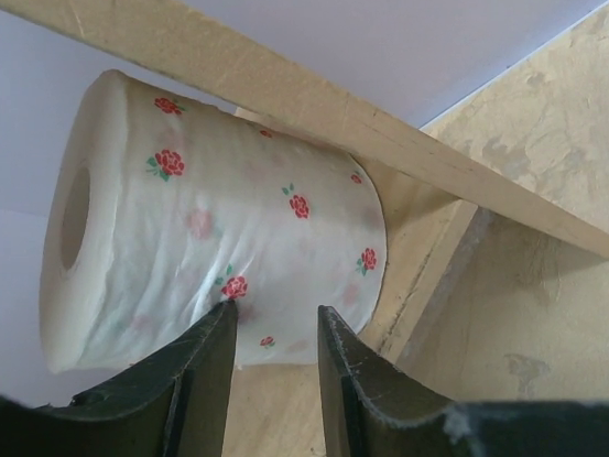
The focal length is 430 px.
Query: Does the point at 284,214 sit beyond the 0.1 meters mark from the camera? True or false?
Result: true
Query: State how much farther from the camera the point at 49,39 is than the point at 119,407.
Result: Roughly 0.267 meters.
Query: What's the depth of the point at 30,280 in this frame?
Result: Roughly 0.551 meters from the viewpoint.
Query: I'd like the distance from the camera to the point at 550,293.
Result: 0.332 meters from the camera.
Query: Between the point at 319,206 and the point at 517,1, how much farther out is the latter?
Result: by 0.168 meters
